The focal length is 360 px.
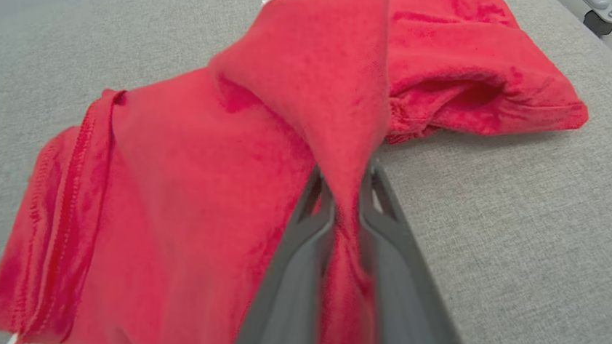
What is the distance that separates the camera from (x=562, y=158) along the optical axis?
7.81 inches

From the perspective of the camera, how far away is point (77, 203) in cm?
17.6

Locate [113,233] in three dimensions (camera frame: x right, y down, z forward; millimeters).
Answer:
(-86, 27, 169)

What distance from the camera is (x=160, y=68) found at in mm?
269

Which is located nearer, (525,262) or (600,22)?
(525,262)

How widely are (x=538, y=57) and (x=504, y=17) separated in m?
0.05

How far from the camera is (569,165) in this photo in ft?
0.64

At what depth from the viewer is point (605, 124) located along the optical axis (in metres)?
0.21

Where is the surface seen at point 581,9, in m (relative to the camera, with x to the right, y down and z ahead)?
(0.640, -0.374, 0.738)

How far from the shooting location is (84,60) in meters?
0.29

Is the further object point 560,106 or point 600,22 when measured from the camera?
point 600,22

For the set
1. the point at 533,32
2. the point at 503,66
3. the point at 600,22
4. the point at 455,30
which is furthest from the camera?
the point at 600,22

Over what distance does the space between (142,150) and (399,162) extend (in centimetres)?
13.6

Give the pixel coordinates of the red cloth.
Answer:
(333, 119)

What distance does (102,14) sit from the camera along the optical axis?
32.7cm

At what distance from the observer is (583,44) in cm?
24.2

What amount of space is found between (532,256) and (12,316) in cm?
23.9

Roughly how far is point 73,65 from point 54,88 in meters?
0.03
